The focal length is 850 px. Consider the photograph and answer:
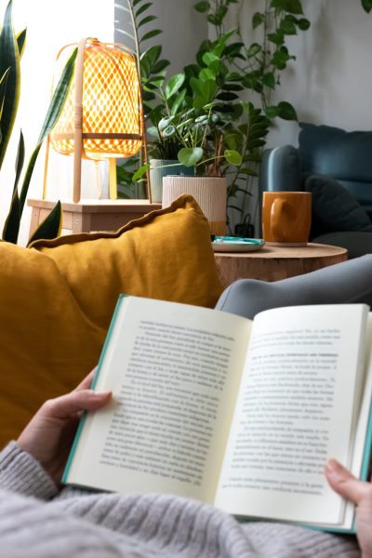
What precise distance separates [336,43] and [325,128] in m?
0.61

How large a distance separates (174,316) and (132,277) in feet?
0.82

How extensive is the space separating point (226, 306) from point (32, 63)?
8.69ft

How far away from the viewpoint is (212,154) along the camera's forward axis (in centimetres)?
392

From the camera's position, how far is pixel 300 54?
4512 mm

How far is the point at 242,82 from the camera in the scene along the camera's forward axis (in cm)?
428

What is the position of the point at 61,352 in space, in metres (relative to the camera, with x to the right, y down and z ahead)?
(-0.15, 0.09, 1.04)

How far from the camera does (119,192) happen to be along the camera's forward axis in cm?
393

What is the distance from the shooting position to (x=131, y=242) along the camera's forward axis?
115 cm

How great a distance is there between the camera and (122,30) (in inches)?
152

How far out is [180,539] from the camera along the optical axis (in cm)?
76

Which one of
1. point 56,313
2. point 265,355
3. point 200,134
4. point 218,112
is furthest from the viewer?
point 218,112

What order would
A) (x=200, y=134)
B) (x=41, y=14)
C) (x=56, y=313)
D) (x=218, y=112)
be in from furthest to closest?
1. (x=218, y=112)
2. (x=41, y=14)
3. (x=200, y=134)
4. (x=56, y=313)

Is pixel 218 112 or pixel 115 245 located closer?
pixel 115 245

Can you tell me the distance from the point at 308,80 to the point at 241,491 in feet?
13.0

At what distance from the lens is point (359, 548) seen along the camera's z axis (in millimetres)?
771

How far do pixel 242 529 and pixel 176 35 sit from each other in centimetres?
384

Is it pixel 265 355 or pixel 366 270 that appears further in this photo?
pixel 366 270

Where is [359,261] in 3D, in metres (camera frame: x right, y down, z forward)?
(0.23, -0.02, 1.12)

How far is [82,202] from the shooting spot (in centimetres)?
260

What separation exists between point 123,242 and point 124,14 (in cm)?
293

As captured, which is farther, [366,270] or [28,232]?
[28,232]

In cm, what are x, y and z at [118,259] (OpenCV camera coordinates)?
(-9, -3, 113)
